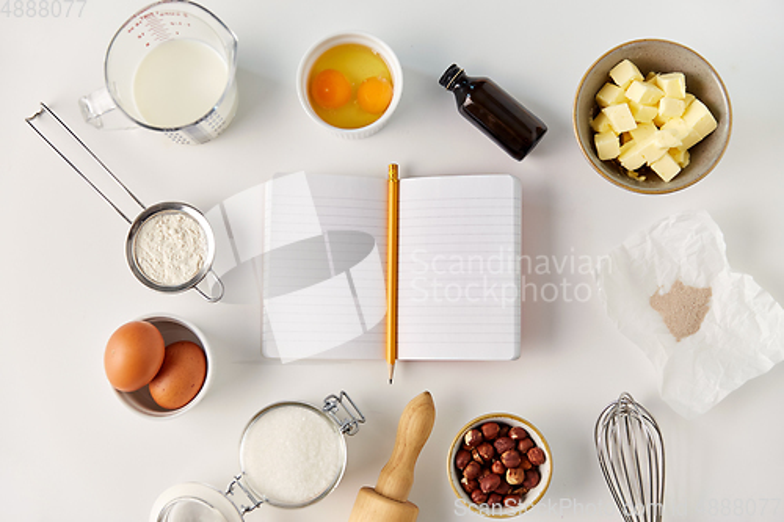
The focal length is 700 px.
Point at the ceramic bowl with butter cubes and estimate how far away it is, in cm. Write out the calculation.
Pixel: (653, 116)
Opposite edges: (577, 90), (728, 141)
Span in the image = √((728 - 577)² + (141 - 90)²) = 159 px
Physical span ≈ 12.7 cm
Distance = focal length · physical span / span in the image = 700 · 12.7 / 159 = 55.9 cm
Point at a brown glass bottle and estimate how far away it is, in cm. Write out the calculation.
Pixel: (494, 112)
Opposite edges: (444, 72), (535, 145)
Span in the image = √((535 - 444)² + (145 - 72)²) = 117 px
Physical span ≈ 9.5 cm
Distance = focal length · physical span / span in the image = 700 · 9.5 / 117 = 56.8 cm
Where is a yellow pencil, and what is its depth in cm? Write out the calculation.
Pixel: (392, 265)
Opposite edges: (391, 383), (392, 163)
Span in the image = √((392 - 391)² + (383 - 163)²) = 220 px
Physical span ≈ 18.3 cm
Distance = focal length · physical span / span in the image = 700 · 18.3 / 220 = 58.2 cm
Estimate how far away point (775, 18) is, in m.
0.604
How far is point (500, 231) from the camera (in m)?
0.584
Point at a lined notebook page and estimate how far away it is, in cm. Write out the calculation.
Pixel: (325, 267)
Opposite edges: (322, 358), (326, 176)
Span in the image = √((326 - 322)² + (358 - 176)²) = 182 px
Physical span ≈ 15.2 cm
Distance = focal length · physical span / span in the image = 700 · 15.2 / 182 = 58.5 cm
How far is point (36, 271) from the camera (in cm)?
60.4
